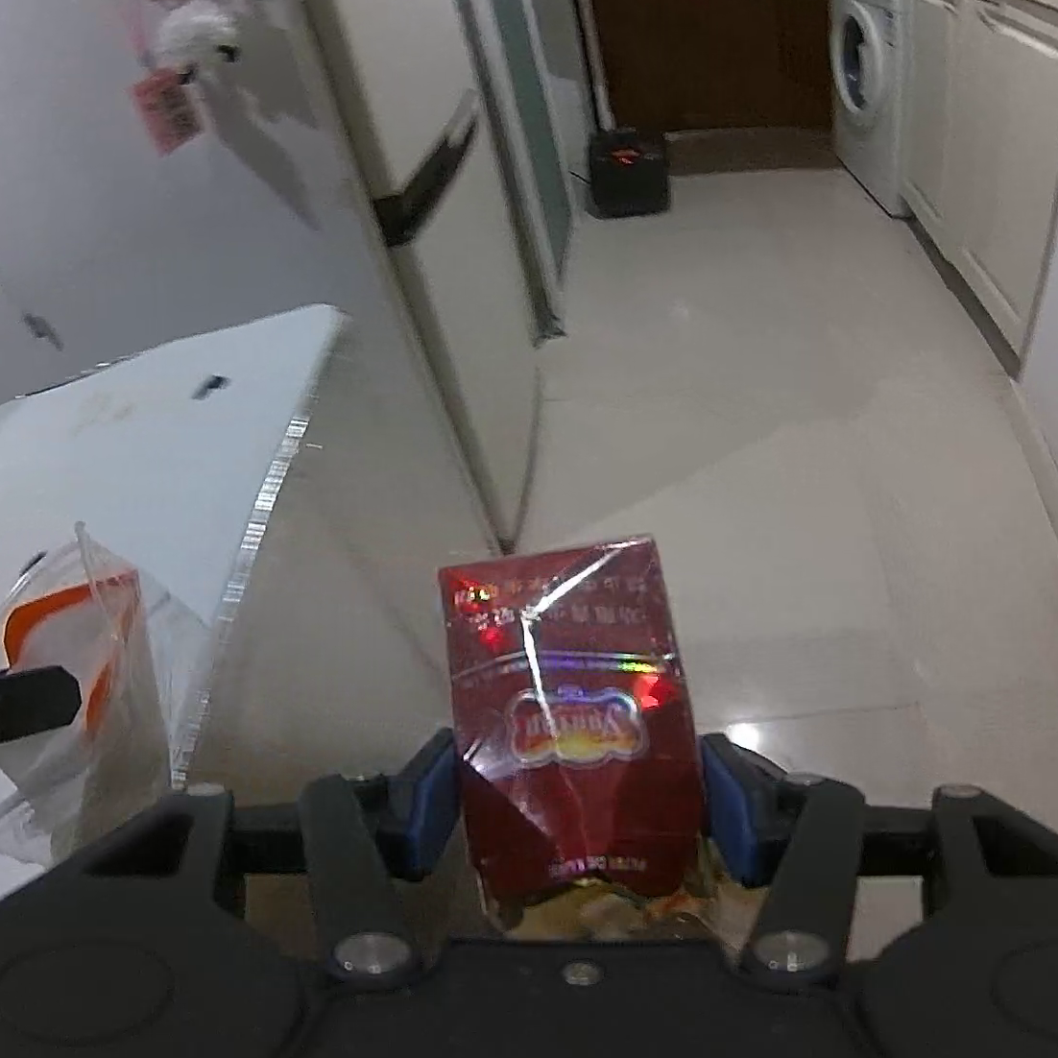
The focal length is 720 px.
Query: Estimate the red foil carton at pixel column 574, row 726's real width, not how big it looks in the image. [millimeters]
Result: Approximately 44 mm.
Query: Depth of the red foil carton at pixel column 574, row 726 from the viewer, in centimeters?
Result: Approximately 12.9 cm.
